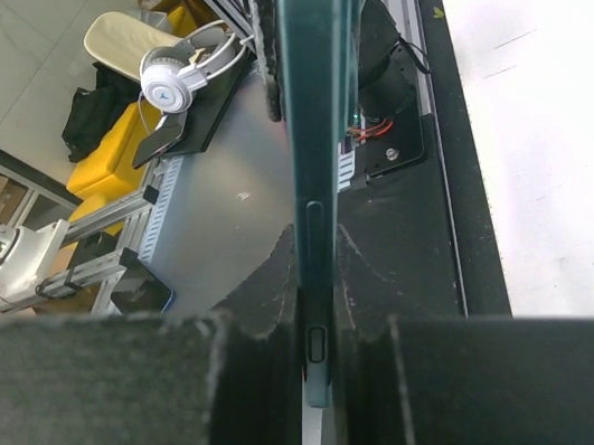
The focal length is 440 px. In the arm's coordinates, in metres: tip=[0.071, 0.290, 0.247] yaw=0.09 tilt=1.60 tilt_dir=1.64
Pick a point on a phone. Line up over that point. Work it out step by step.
Phone: at (314, 76)
Going straight down, the gripper lands at: (514, 394)
Error right in the image ≈ 0.049 m (measured parallel to the ground, though from here the point appears left of the landing spot)
Error up in the image ≈ -0.033 m (measured parallel to the ground, though from here the point appears above the landing spot)
Image right, in the arm's axes = (cos(yaw), sin(yaw)) = (cos(0.09), sin(0.09)) = (0.996, 0.090)
Image up, in the arm's axes = (-sin(yaw), cos(yaw)) = (-0.090, 0.996)
Move = error right × image right + error up × image up = 0.049 × (0.996, 0.090) + (-0.033) × (-0.090, 0.996) = (0.052, -0.028) m
New position = tip + move = (0.071, 0.290) + (0.052, -0.028) = (0.123, 0.262) m
Distance to move = √(0.052² + (-0.028)²) = 0.059 m
Lined up already (within 0.02 m)? 0.059 ≥ 0.02, so no
